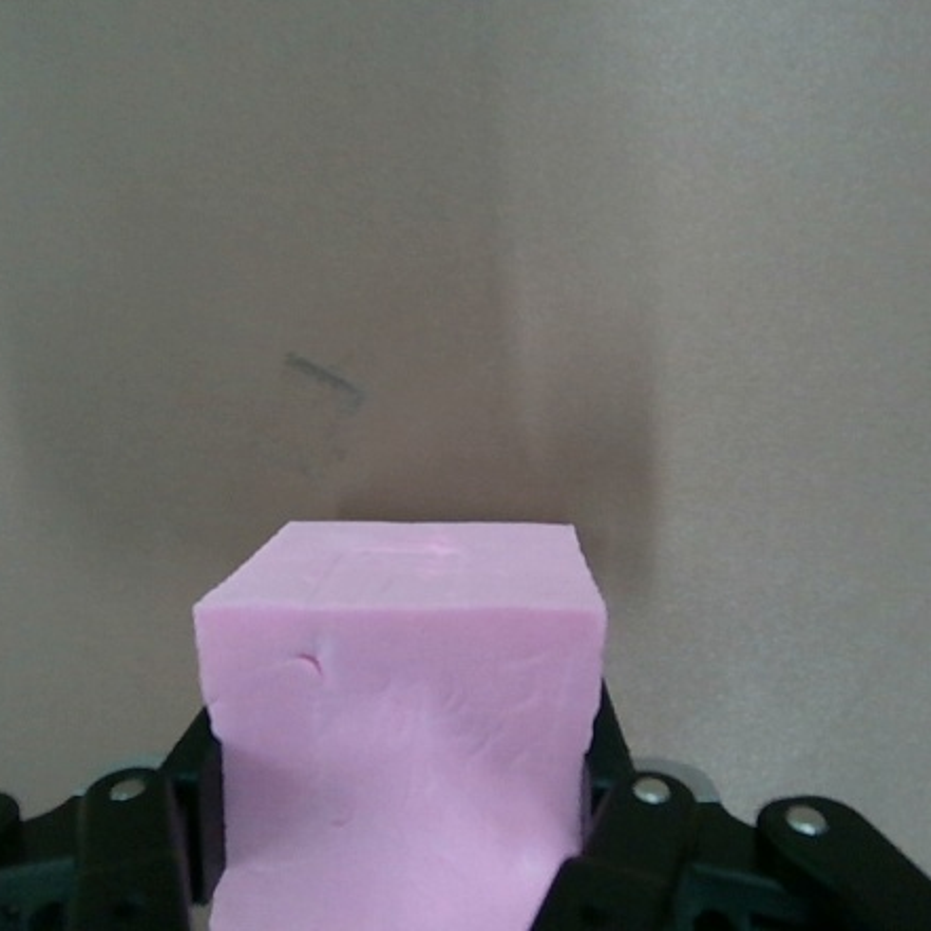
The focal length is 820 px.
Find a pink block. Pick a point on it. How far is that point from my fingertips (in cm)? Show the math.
Where the fingertips would meet: at (413, 742), depth ≈ 16.4 cm
Pink block: at (400, 672), depth ≈ 12.7 cm
Forward = object depth - fingertip depth = 12.7 - 16.4 = -3.7 cm
Right of the fingertips ≈ 0.0 cm
Down from the fingertips ≈ -2.5 cm
Total distance = √(forward² + right² + down²) = √((-3.7)² + 0.0² + (-2.5)²) = 4.5 cm
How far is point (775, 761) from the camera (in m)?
0.18
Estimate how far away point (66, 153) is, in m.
0.19
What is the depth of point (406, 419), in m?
0.18
